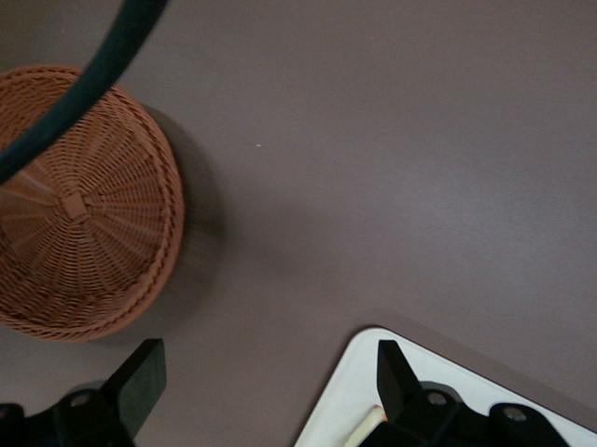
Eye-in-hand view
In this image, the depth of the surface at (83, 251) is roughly 42.2 centimetres.
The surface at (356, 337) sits 40.4 centimetres from the camera.
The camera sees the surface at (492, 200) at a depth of 38.2 centimetres.
